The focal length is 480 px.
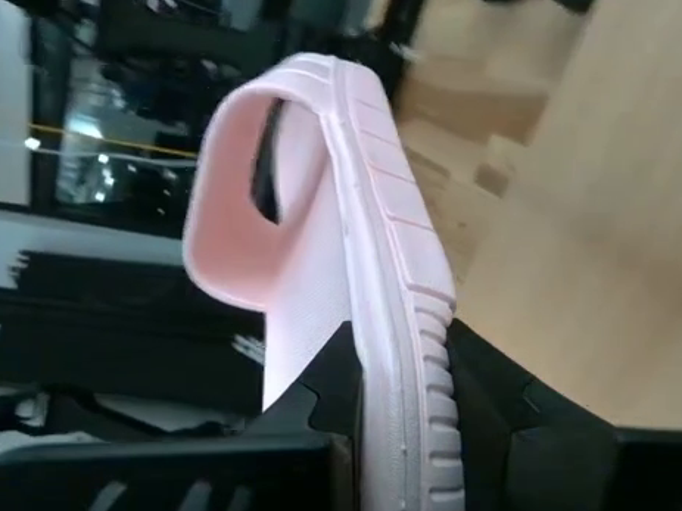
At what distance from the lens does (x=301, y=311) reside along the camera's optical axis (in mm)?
183

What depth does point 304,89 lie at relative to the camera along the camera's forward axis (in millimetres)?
140

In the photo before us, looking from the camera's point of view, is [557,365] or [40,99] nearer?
[557,365]

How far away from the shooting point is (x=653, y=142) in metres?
0.222

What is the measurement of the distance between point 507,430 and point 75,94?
372.8 cm

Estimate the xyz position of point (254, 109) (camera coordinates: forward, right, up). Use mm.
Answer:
(175, -31, 53)

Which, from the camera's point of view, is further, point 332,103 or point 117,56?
point 117,56

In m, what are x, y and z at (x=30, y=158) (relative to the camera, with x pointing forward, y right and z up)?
(3.139, -1.995, 0.624)

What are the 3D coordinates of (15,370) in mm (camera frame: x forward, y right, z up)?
(2801, -1872, -662)

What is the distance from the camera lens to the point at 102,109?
323.3 cm

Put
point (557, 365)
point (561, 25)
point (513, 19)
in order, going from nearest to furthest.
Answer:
point (557, 365)
point (561, 25)
point (513, 19)

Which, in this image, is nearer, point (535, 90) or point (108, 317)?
point (535, 90)

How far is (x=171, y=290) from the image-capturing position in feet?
2.127

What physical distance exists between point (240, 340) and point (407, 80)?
0.416 m

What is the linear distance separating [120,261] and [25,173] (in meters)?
0.795

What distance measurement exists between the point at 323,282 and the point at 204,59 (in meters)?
0.512

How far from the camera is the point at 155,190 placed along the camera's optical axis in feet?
11.110

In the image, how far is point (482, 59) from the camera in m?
0.442

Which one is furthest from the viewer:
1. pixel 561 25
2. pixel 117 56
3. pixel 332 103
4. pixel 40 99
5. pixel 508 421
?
pixel 40 99

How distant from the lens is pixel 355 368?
81 mm

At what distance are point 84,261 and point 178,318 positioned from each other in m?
3.072

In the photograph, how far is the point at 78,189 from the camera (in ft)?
10.674

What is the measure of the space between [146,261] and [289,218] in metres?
3.521
